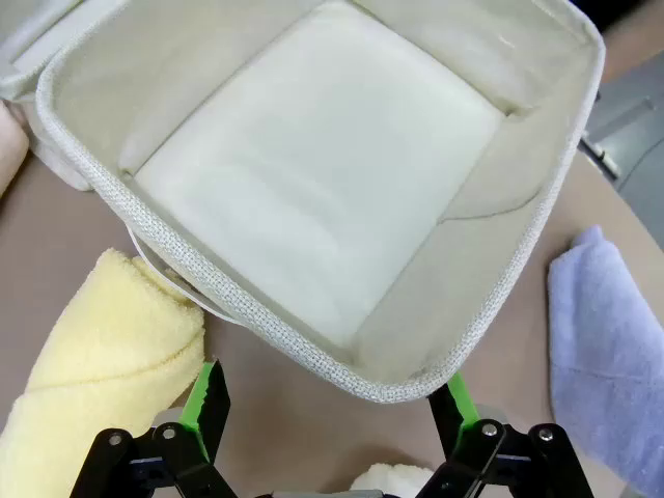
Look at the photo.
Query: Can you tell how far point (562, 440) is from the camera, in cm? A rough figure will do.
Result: 8 centimetres
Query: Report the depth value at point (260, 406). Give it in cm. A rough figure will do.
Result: 23 centimetres
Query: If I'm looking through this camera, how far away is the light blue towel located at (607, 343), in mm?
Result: 215 millimetres
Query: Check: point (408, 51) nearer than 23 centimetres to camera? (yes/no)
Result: no
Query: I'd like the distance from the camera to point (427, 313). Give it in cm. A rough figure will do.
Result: 18 centimetres
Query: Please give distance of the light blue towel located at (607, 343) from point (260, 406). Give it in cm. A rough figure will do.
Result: 25 centimetres
